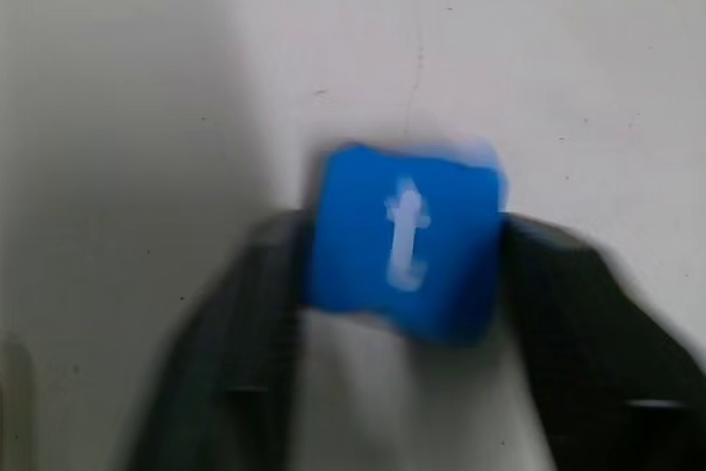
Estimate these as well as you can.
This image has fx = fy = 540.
The blue block has a depth from the camera of 3.7 inches.
Width-wise, the blue block comes in at 1.2 inches.
